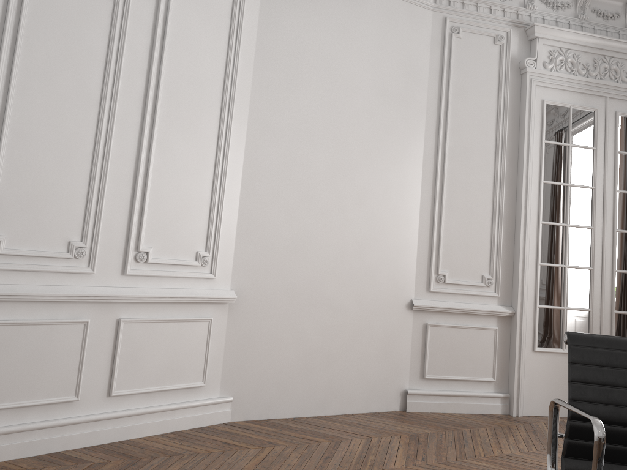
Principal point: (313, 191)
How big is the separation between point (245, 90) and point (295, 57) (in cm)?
47

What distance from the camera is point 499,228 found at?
4.32m

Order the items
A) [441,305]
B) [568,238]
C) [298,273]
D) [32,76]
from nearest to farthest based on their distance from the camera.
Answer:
[32,76]
[298,273]
[441,305]
[568,238]

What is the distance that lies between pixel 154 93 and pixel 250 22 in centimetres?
90

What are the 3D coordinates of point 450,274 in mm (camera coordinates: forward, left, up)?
(4209, -1069, -649)

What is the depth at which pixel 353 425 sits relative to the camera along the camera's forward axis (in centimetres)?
355

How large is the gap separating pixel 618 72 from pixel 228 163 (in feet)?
11.3

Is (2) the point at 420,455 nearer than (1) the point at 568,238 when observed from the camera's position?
Yes

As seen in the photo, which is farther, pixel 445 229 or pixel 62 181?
pixel 445 229

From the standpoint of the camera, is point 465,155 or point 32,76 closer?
point 32,76

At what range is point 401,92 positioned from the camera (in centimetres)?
420

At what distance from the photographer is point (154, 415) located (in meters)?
3.06

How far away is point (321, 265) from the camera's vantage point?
12.4 feet

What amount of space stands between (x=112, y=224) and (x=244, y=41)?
58.3 inches

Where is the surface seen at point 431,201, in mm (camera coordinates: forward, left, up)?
(4235, -927, -78)

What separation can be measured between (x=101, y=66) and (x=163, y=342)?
158 cm

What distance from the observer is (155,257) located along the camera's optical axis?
123 inches

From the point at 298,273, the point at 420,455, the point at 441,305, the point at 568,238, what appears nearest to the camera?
the point at 420,455

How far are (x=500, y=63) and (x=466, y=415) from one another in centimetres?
279

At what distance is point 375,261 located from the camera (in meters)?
3.98

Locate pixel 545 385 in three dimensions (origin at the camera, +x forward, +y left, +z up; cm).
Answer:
(423, -181, -152)

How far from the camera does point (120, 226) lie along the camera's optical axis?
9.77ft

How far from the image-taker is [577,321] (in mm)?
4343
